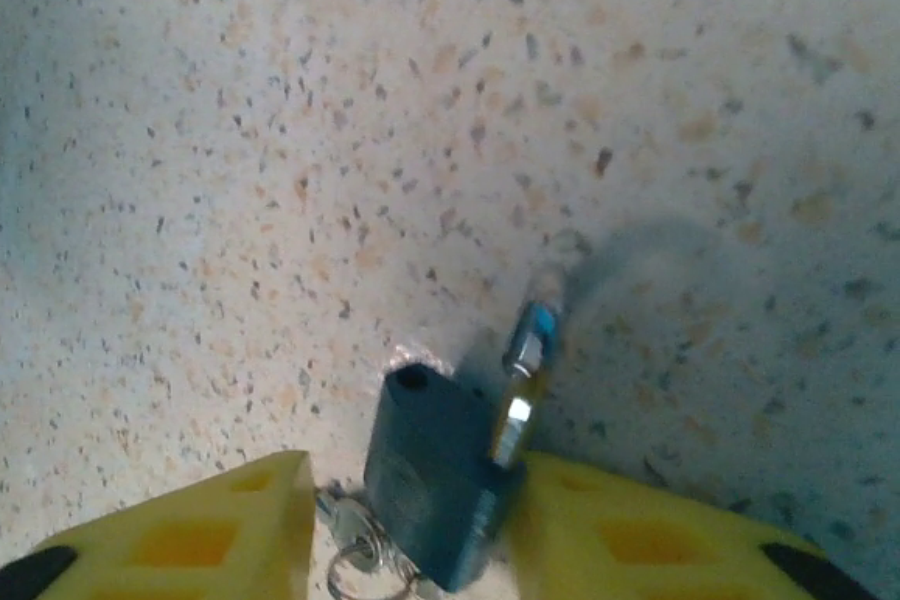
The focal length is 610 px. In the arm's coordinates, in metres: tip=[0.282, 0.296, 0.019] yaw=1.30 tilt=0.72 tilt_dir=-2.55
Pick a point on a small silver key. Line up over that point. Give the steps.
Small silver key: at (356, 561)
Where the gripper would land: (413, 482)
Error right in the image ≈ -0.020 m
Error up in the image ≈ -0.023 m
Image right, in the arm's axes = (cos(yaw), sin(yaw)) = (cos(1.30), sin(1.30)) = (0.267, 0.964)
Image up, in the arm's axes = (-sin(yaw), cos(yaw)) = (-0.964, 0.267)
Move = error right × image right + error up × image up = -0.020 × (0.267, 0.964) + (-0.023) × (-0.964, 0.267) = (0.017, -0.025) m
New position = tip + move = (0.282, 0.296) + (0.017, -0.025) = (0.299, 0.271) m
Distance to move = √(0.017² + (-0.025)²) = 0.030 m
Lined up already (within 0.02 m)? 0.030 ≥ 0.02, so no
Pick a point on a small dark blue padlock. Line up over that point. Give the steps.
Small dark blue padlock: at (431, 481)
Where the gripper would land: (413, 482)
Error right in the image ≈ 0.008 m
Error up in the image ≈ 0.004 m
Image right, in the arm's axes = (cos(yaw), sin(yaw)) = (cos(1.30), sin(1.30)) = (0.267, 0.964)
Image up, in the arm's axes = (-sin(yaw), cos(yaw)) = (-0.964, 0.267)
Move = error right × image right + error up × image up = 0.008 × (0.267, 0.964) + 0.004 × (-0.964, 0.267) = (-0.002, 0.009) m
New position = tip + move = (0.282, 0.296) + (-0.002, 0.009) = (0.280, 0.305) m
Distance to move = √((-0.002)² + 0.009²) = 0.009 m
Lined up already (within 0.02 m)? 0.009 < 0.02, so yes
